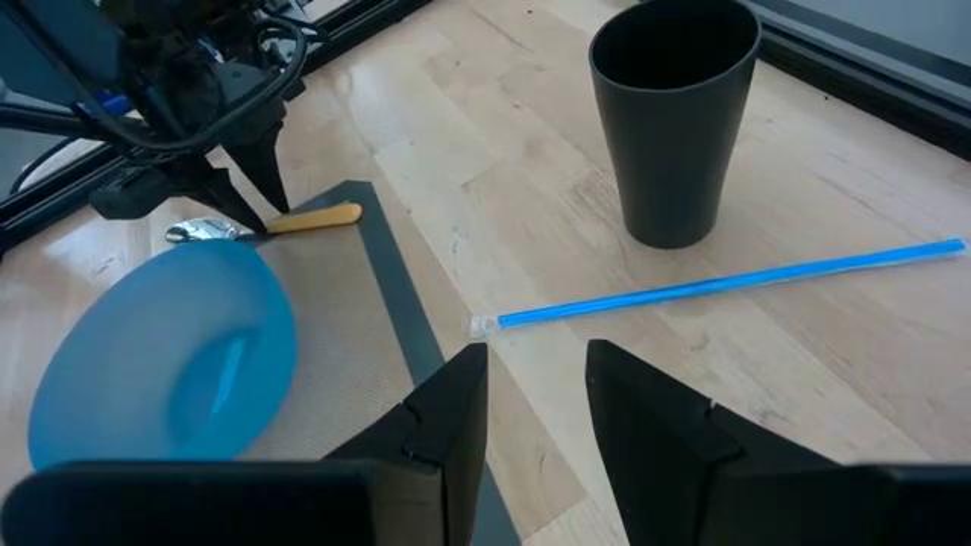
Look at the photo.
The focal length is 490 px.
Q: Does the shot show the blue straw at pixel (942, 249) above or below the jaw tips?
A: above
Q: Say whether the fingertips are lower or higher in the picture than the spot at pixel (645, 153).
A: lower
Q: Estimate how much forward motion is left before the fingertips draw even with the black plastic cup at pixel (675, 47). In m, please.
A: 0.195 m
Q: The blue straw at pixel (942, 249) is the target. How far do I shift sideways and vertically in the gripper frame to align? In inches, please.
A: right 9.2 in, down 0.9 in
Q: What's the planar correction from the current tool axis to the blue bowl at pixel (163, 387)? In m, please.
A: left 0.253 m, down 0.150 m
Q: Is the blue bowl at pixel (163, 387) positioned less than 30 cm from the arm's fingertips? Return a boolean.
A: false
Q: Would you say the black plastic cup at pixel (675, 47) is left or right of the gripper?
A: right
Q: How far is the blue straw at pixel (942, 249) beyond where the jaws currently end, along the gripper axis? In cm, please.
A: 15.6 cm
